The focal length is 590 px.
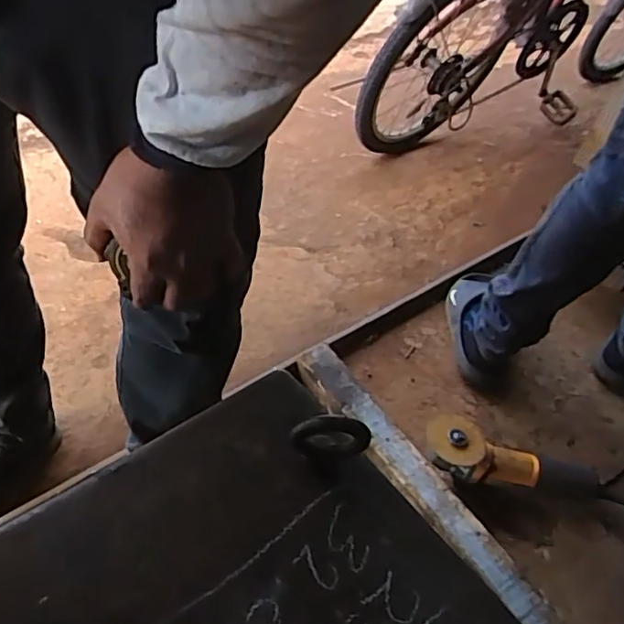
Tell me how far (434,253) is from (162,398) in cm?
83.0

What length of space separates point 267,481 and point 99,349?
0.82 meters

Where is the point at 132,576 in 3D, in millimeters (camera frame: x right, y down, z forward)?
(-82, 121, 251)

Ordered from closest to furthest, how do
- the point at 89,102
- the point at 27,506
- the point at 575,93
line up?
the point at 89,102
the point at 27,506
the point at 575,93

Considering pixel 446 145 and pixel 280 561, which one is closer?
pixel 280 561

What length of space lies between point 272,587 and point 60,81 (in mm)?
378

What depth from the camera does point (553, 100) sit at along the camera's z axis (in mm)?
1857

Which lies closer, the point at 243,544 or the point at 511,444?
the point at 243,544

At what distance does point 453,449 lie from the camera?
86.6cm

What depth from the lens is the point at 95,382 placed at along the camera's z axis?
976 mm

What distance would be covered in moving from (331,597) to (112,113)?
0.37m

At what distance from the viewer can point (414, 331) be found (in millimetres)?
1148

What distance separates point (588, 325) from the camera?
46.79 inches

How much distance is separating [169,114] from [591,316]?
3.386ft

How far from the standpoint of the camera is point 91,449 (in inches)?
34.16

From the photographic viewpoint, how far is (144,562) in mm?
256

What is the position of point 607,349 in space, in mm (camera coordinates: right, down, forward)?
(560, 80, 1167)

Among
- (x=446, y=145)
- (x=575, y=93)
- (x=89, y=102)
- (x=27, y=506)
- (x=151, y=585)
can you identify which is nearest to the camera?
(x=151, y=585)

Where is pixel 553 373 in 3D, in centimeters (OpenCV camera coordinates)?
(45.8, 12.6, 115.9)

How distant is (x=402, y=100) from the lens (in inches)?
64.38

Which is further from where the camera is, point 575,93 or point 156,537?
point 575,93

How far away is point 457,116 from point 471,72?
4.04 inches

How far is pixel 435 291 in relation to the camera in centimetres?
119.8
